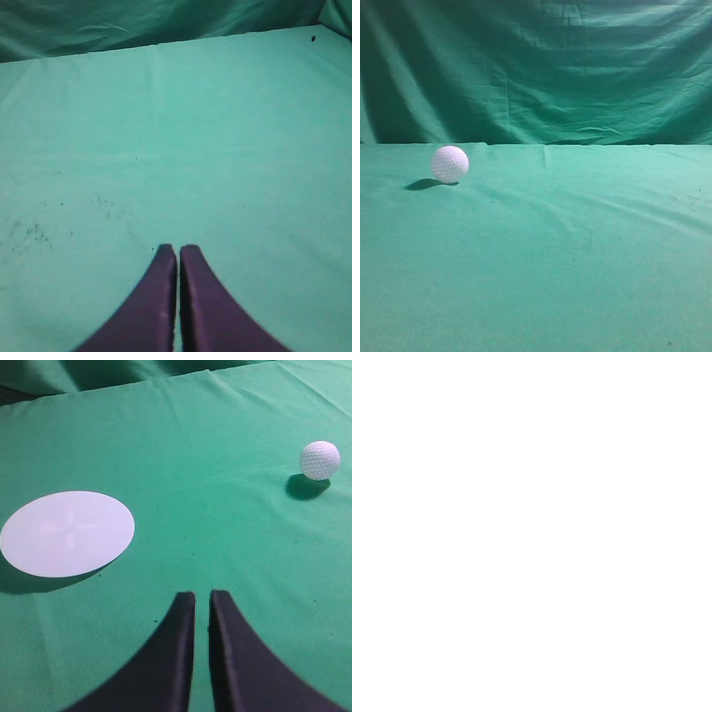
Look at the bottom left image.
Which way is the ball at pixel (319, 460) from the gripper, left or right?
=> right
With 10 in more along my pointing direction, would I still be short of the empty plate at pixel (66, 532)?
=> no
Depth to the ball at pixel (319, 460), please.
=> 14.0 in
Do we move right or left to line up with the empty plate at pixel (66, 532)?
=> left
